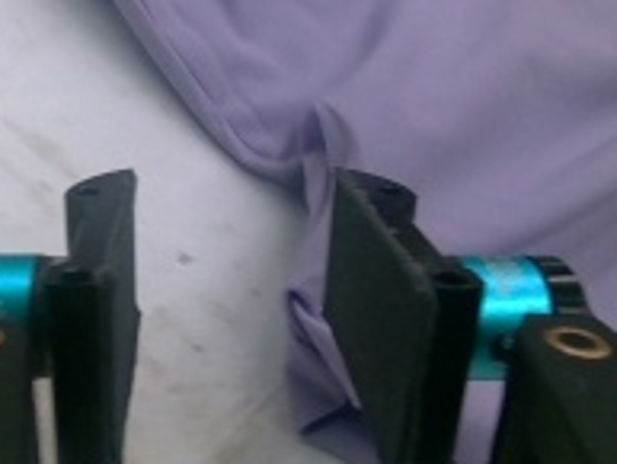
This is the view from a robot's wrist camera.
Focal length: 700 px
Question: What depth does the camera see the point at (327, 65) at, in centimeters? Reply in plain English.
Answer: In camera coordinates, the point at (327, 65) has a depth of 20.2 cm.

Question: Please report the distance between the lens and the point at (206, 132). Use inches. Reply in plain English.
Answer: The range from the camera to the point at (206, 132) is 6.9 in.

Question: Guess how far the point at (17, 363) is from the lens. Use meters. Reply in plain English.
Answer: The point at (17, 363) is at a depth of 0.063 m.

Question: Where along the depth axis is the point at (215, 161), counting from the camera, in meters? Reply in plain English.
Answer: The point at (215, 161) lies at roughly 0.171 m from the camera.

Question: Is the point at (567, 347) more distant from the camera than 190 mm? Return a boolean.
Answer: false

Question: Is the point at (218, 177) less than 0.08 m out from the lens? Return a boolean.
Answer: false

